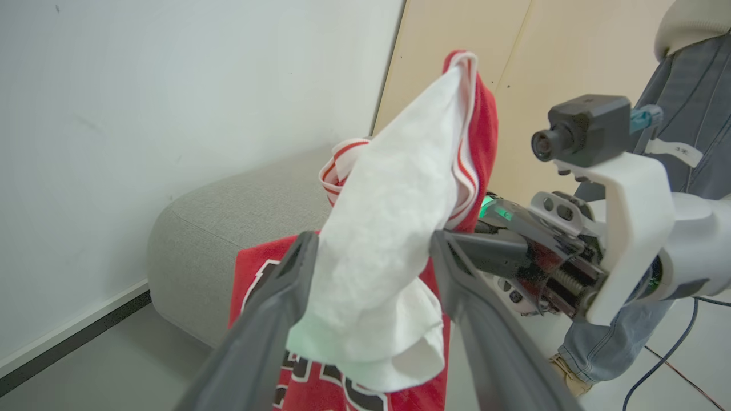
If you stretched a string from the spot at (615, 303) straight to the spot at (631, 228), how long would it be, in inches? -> ~1.7 in
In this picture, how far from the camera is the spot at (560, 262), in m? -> Around 0.156 m.
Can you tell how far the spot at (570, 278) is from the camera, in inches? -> About 6.0 in.
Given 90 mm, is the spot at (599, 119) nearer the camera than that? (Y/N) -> N.
